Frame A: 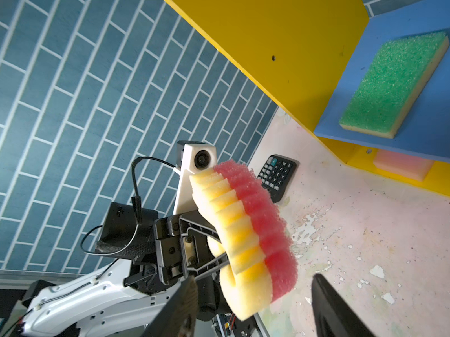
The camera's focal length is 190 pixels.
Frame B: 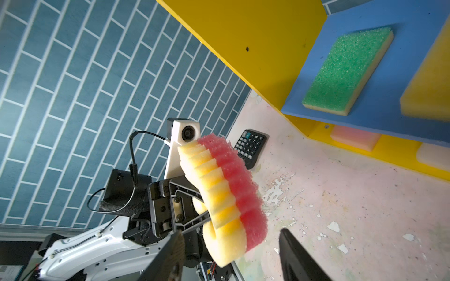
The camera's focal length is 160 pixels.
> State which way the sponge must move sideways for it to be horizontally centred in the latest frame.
left
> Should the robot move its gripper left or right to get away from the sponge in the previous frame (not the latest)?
left
